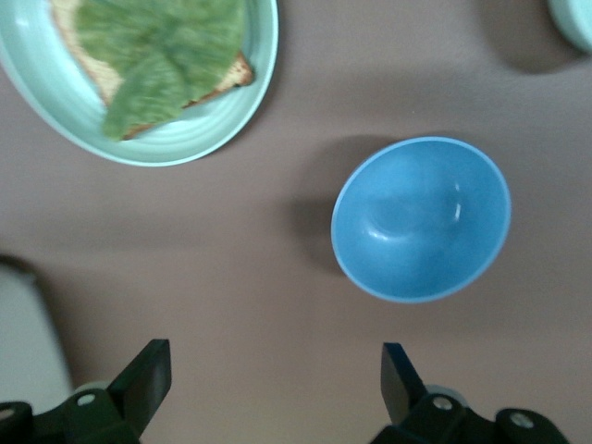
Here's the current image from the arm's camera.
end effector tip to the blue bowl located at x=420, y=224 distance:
20 centimeters
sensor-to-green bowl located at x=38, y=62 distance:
26 centimeters
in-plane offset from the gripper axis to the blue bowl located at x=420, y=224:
Right by 12 centimeters, up by 5 centimeters
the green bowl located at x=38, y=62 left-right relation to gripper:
Left
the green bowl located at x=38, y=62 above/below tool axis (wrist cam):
Up by 17 centimeters
